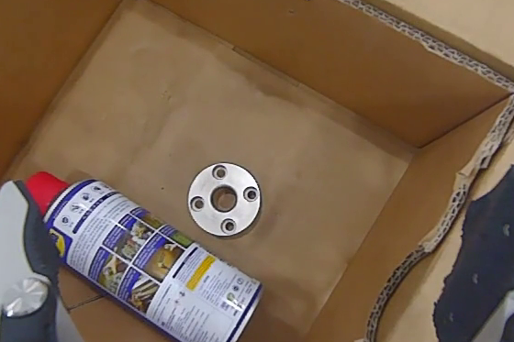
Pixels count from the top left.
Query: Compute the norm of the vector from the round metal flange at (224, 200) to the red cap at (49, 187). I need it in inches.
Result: About 5.2in
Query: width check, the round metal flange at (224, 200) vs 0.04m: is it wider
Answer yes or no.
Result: Yes
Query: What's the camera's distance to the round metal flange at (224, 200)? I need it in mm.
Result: About 352mm
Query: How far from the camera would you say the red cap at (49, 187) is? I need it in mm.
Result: About 323mm
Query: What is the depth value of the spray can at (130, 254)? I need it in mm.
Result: About 293mm
